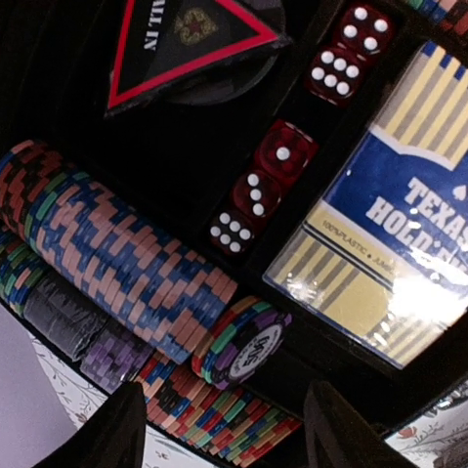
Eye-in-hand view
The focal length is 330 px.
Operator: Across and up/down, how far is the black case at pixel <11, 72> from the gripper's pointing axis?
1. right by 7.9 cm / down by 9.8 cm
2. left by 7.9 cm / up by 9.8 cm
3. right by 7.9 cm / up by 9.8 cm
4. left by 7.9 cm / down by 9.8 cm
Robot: 2. left by 7.9 cm / up by 9.8 cm
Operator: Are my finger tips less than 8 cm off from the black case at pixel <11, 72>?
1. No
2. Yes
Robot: 1. No
